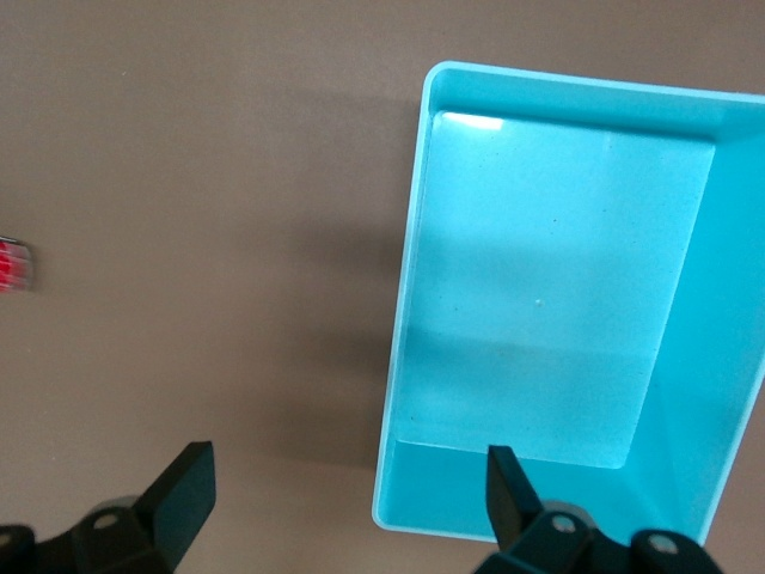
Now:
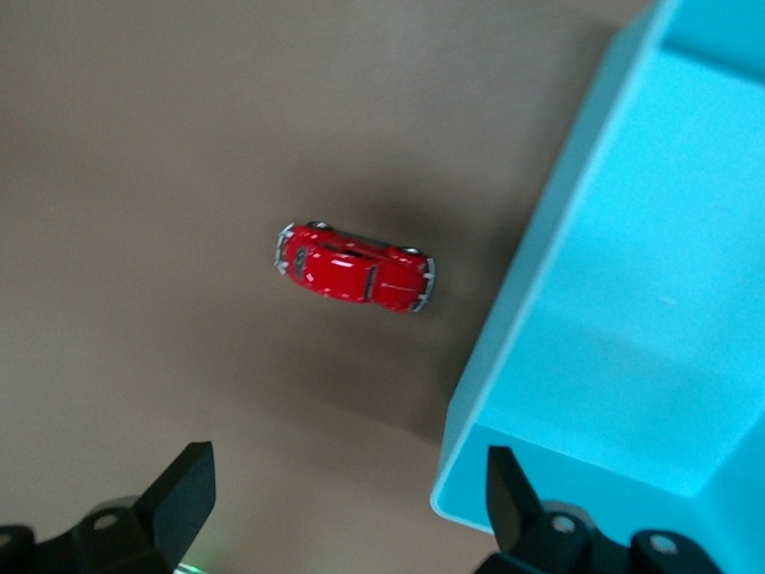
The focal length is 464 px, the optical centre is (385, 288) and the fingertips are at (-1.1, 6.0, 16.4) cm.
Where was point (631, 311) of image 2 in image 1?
[511, 316]
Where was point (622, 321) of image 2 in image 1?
[507, 326]
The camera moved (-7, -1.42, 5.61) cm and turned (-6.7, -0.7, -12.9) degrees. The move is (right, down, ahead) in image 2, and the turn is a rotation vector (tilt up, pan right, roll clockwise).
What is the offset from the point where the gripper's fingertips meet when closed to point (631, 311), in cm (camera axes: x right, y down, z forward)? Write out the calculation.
Match in image 1: (511, 316)
Lens distortion: small
Without the rotation = (511, 316) rotated by (6.7, 0.7, 12.9) degrees = (513, 290)
Shift in x = 513 − 631 = -118 px
Pixels from centre = 513 − 385 = 128 px
Depth = (focal length × move right − pixels from centre × move ahead) / shift = (464 × (-7) − 128 × 5.61) / (-118) = (-3248 − 718.08) / (-118) = -3966.08 / (-118) = 33.6 cm
Right of the camera ≈ 18.0 cm
Down from the camera ≈ 1.7 cm
Offset = (right, down, depth) − fingertips = (18.0, 1.7, 33.6) − (-1.1, 6.0, 16.4) = (19.1, -4.3, 17.2) cm
Is that point where the fingertips would close? no
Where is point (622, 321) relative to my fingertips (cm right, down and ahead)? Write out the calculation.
Match in image 1: (507, 326)
Lens distortion: small
Without the rotation = (507, 326) rotated by (6.7, 0.7, 12.9) degrees = (507, 299)
Shift in x = 507 − 622 = -115 px
Pixels from centre = 507 − 385 = 122 px
Depth = (focal length × move right − pixels from centre × move ahead) / shift = (464 × (-7) − 122 × 5.61) / (-115) = (-3248 − 684.42) / (-115) = -3932.42 / (-115) = 34.2 cm
Right of the camera = (x − centre x) × depth / focal length = (622 − 385) × 34.2 / 464 = 17.5 cm
Down from the camera = (y − centre y) × depth / focal length = (321 − 288) × 34.2 / 464 = 2.4 cm
Offset = (right, down, depth) − fingertips = (17.5, 2.4, 34.2) − (-1.1, 6.0, 16.4) = (18.6, -3.6, 17.8) cm
Is that point where the fingertips would close? no
